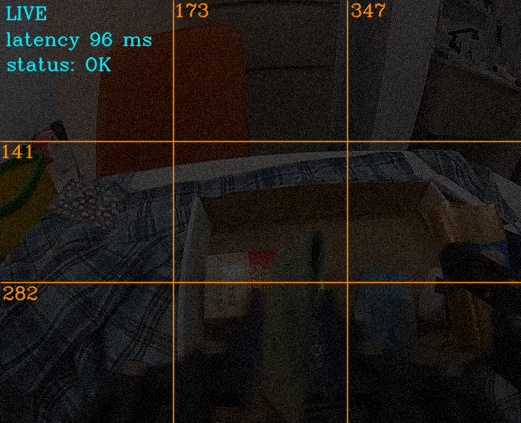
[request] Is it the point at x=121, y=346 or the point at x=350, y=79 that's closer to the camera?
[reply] point at x=121, y=346
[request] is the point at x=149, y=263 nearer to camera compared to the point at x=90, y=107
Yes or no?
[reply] Yes.
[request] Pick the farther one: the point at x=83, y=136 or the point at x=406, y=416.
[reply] point at x=83, y=136
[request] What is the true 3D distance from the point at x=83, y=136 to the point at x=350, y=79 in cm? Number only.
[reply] 159.2
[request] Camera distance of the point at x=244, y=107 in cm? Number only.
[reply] 45.2
